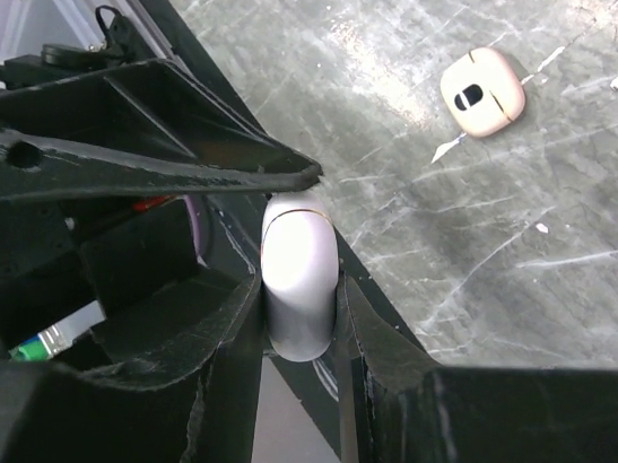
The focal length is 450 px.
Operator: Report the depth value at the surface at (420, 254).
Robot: The surface at (420, 254) sits about 354 mm away.
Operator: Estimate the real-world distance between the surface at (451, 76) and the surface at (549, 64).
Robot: I'd say 61 mm.
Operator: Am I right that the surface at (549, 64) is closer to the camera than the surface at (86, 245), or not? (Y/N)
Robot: N.
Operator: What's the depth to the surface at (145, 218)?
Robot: Approximately 188 mm.
